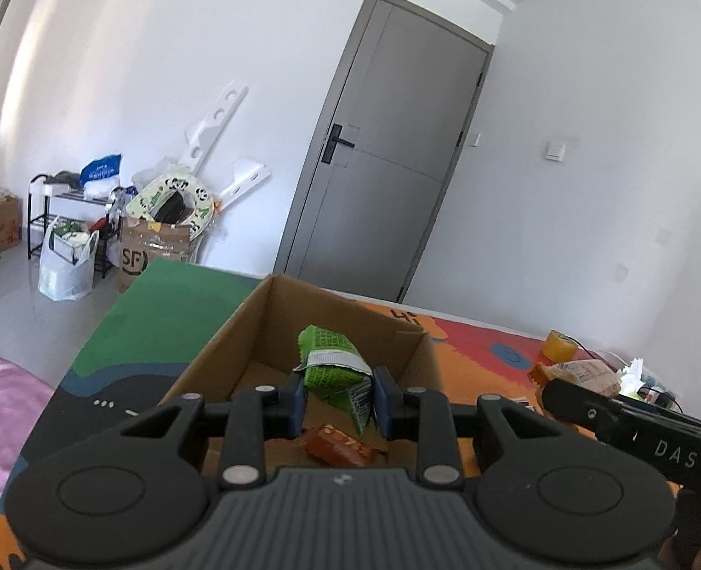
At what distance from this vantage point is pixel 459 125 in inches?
73.03

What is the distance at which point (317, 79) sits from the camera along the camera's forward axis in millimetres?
1586

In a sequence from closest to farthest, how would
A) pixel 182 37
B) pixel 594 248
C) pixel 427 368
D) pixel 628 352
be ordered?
pixel 427 368, pixel 628 352, pixel 594 248, pixel 182 37

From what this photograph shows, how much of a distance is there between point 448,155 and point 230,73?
1344 mm

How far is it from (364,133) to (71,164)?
68.43 inches

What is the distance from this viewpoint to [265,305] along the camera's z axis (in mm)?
299

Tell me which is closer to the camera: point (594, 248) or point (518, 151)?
point (594, 248)

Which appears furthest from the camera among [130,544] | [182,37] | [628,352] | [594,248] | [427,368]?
[182,37]

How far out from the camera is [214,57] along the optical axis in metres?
1.403

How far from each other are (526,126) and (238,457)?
5.779ft

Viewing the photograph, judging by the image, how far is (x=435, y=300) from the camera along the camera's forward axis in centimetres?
186.0

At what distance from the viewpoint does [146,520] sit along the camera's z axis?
4.0 cm

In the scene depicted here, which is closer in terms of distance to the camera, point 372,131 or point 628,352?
point 628,352

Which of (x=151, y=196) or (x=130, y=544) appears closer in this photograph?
(x=130, y=544)

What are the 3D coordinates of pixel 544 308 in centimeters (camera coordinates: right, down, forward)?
(72.6, 8.5, 113.4)

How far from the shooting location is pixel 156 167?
133.8 centimetres

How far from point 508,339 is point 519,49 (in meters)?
1.757

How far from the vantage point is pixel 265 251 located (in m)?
1.915

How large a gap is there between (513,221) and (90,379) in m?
1.548

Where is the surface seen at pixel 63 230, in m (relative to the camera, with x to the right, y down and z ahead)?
(-1.394, -0.278, 1.212)

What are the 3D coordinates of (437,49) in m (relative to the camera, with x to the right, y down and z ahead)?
(0.525, -1.395, 1.629)

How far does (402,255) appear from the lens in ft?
6.983

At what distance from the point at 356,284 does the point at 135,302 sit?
1818 mm
